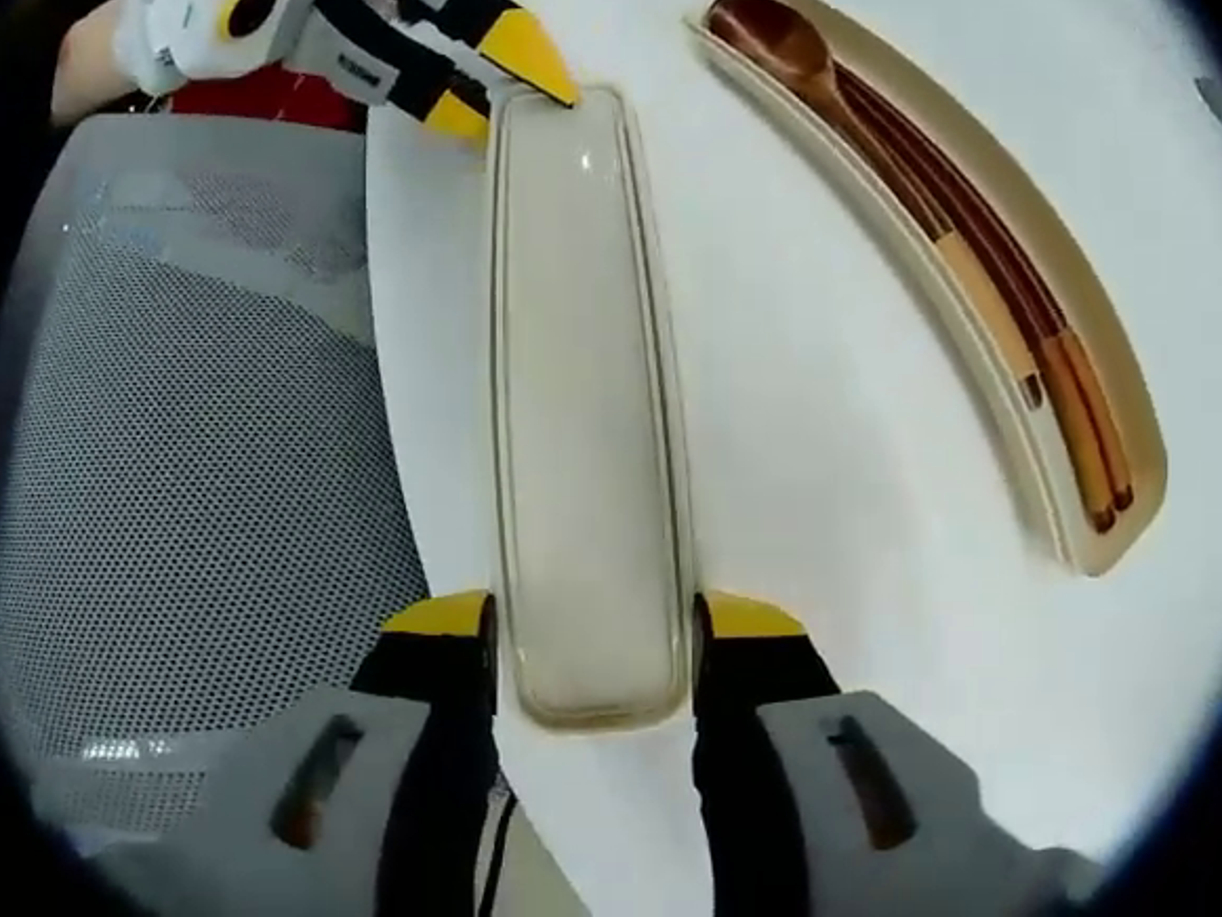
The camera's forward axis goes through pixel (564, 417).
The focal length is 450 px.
Query: How many cm is the lid from the camera along each axis? The axes are x right, y down, z forward; give signed x, y, z.
Result: [0.0, -0.2, 13.1]
